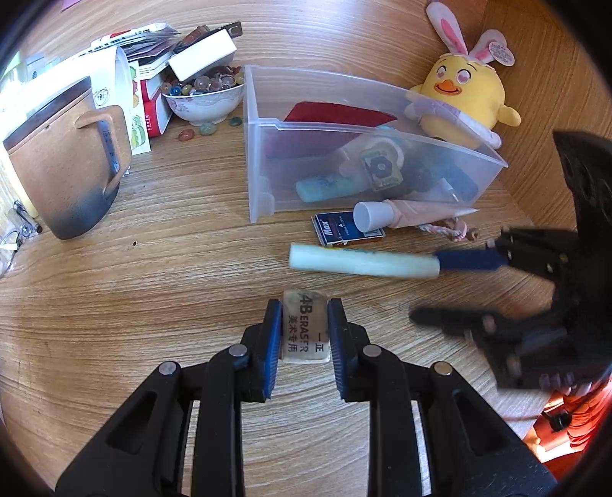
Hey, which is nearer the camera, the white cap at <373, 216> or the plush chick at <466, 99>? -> white cap
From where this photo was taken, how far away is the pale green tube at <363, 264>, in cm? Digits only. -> 14.4
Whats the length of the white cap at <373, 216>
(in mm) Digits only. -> 29
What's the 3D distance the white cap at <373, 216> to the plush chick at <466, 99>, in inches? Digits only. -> 10.9
